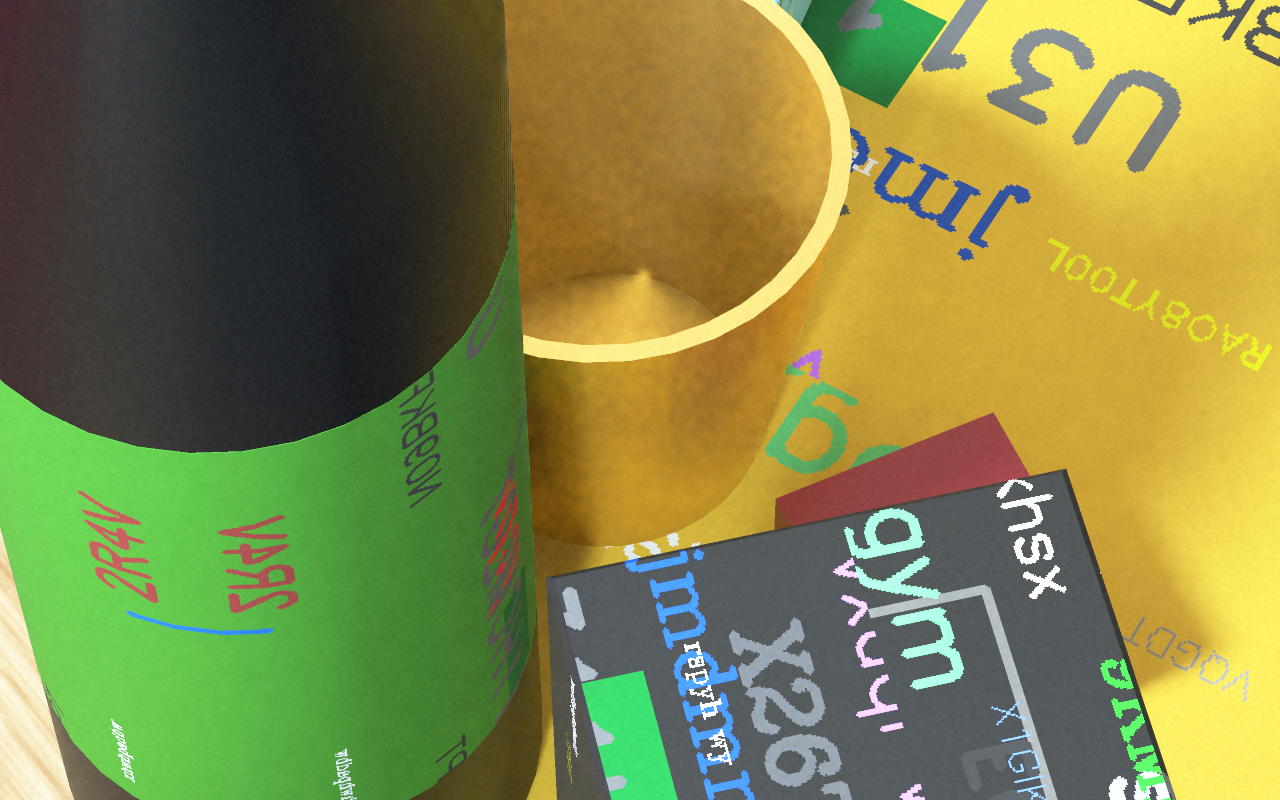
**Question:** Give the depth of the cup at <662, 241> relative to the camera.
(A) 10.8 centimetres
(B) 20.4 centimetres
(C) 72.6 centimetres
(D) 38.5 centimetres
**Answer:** C

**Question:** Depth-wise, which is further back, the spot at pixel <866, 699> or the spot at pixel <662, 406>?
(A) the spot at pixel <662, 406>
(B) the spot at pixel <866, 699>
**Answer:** A

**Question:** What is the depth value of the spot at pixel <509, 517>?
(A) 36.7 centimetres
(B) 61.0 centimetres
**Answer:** B

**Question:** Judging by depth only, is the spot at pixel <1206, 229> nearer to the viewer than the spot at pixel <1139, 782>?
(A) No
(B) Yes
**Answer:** A

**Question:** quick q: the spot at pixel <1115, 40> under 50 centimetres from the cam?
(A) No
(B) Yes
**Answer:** A

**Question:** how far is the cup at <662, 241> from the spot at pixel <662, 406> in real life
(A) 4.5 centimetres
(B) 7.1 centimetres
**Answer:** B

